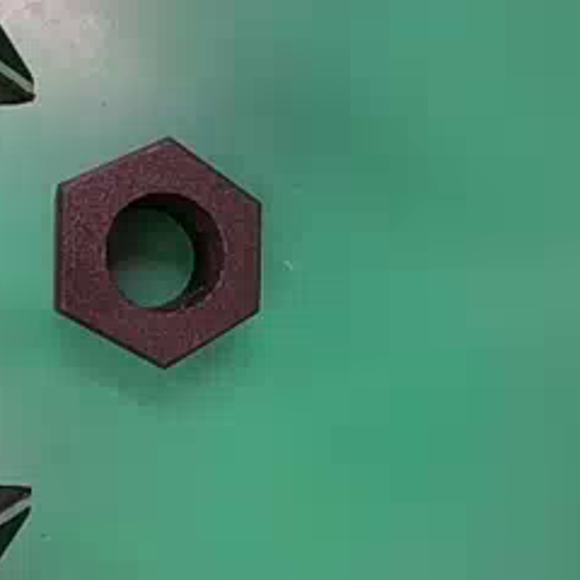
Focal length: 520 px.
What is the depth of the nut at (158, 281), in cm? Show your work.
True size ≈ 9.4 cm
Edges: (158, 143), (158, 366)
Size in the image = 366 - 143 = 223 px
Depth = focal length * true size / size in the image = 520 * 9.4 / 223 = 21.9 cm
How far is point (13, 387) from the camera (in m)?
0.24
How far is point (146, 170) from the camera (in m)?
0.22
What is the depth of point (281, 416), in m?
0.30
